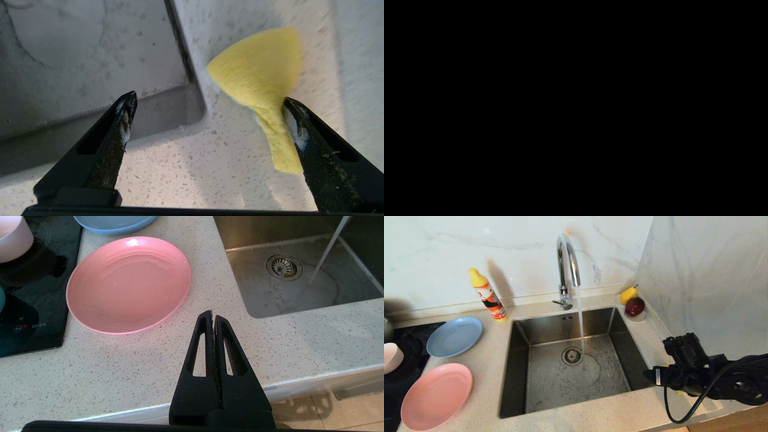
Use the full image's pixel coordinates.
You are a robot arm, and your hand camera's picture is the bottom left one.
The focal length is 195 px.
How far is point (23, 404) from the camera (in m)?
0.261
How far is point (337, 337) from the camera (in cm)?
28.1
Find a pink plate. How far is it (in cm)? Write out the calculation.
Location: (129, 284)
Opposite edges: (68, 308), (188, 263)
Size in pixels = √((188 − 68)² + (308 − 263)²) = 128 px
True size ≈ 20.5 cm
Depth = focal length × true size / size in pixels = 195 × 20.5 / 128 = 31.2 cm
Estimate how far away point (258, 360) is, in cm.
27.1
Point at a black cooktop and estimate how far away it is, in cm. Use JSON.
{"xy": [33, 315], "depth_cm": 32.4}
